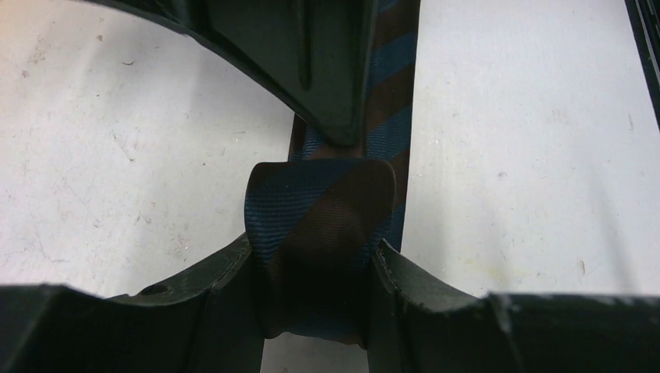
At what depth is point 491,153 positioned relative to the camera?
18.4cm

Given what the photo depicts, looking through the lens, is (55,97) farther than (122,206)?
Yes

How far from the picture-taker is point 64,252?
0.159 meters

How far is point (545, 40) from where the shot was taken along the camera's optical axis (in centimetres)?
21.5

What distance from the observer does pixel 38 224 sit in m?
0.164

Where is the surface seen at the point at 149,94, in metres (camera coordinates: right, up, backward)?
(-0.103, 0.055, -0.192)

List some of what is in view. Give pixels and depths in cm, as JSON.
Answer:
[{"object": "small roll", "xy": [319, 210], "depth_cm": 10.3}]

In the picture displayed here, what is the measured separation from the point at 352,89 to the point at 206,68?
0.360 feet

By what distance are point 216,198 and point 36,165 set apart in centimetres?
9.9

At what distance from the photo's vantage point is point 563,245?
166mm

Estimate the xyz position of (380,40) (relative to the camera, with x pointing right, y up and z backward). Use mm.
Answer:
(30, 87, -195)

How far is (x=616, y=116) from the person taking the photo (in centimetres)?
19.4

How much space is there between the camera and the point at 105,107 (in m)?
0.189

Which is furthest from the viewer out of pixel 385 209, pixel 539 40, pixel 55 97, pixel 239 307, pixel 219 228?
pixel 539 40

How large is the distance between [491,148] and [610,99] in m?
0.086

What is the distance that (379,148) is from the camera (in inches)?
6.80

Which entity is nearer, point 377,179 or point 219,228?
point 377,179

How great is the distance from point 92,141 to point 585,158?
0.271m
